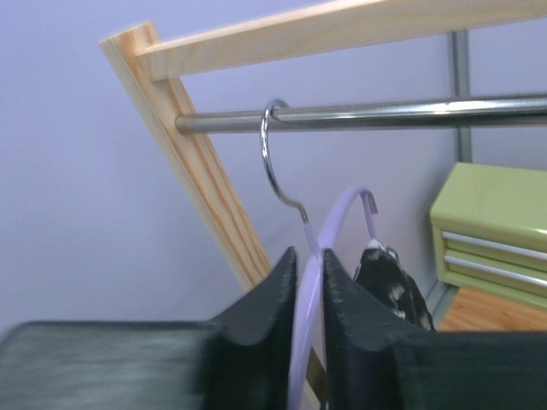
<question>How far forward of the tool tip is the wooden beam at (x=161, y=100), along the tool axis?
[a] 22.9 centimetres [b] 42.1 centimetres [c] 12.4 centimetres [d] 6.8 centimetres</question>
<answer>[d] 6.8 centimetres</answer>
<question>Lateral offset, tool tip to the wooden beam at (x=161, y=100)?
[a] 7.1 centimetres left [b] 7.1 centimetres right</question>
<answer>[a] 7.1 centimetres left</answer>
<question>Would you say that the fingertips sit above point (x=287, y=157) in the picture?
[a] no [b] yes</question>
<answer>[a] no</answer>
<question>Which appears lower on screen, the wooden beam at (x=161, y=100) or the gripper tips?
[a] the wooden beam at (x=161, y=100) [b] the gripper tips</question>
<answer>[b] the gripper tips</answer>
